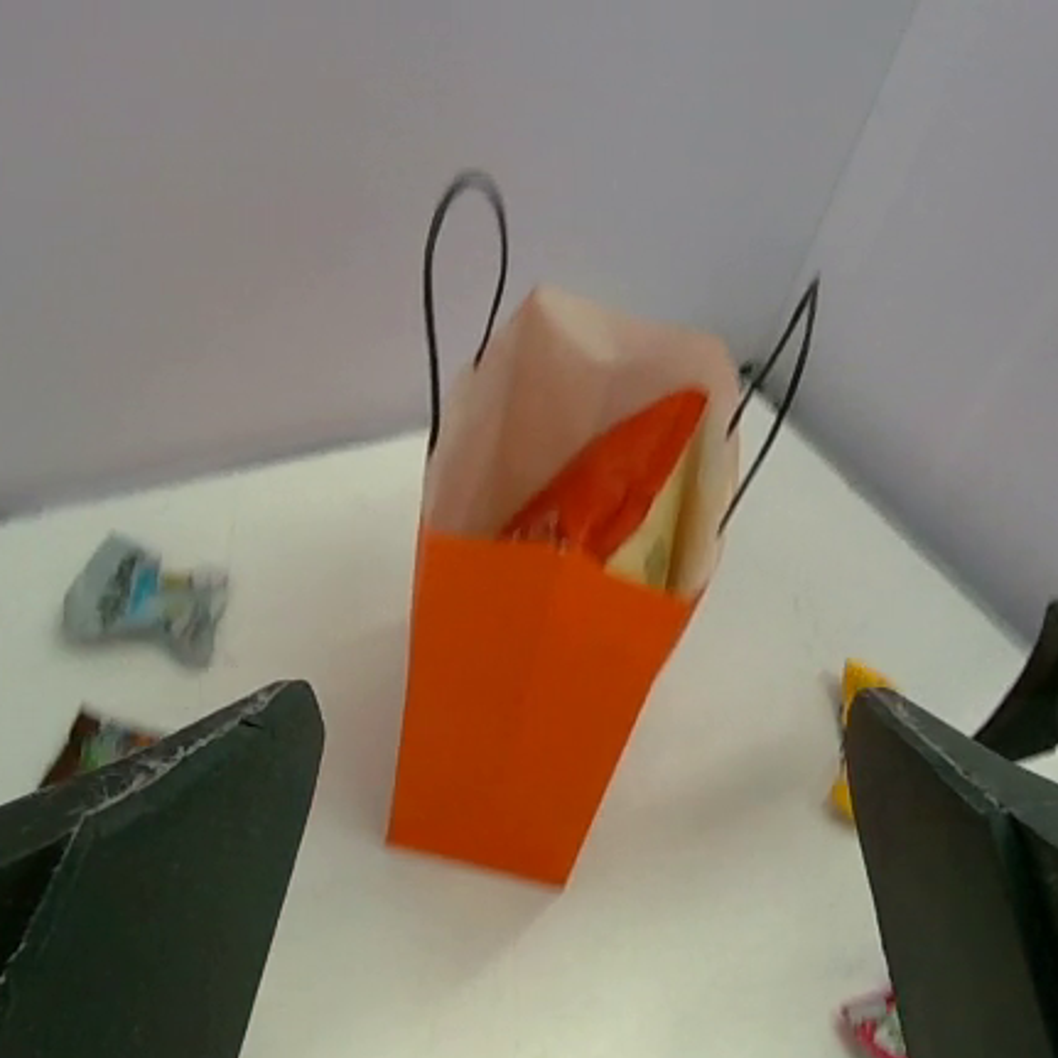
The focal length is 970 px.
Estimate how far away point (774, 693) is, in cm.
73.2
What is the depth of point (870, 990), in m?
0.59
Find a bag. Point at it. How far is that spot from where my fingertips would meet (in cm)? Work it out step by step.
Where the fingertips would meet: at (577, 707), depth ≈ 14.9 cm
Bag: at (541, 649), depth ≈ 43.2 cm
Forward = object depth - fingertip depth = 43.2 - 14.9 = 28.3 cm
Right of the fingertips ≈ -2.6 cm
Down from the fingertips ≈ 0.6 cm
Distance = sqrt(forward^2 + right^2 + down^2) = sqrt(28.3^2 + (-2.6)^2 + 0.6^2) = 28.4 cm
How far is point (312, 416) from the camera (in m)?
0.76
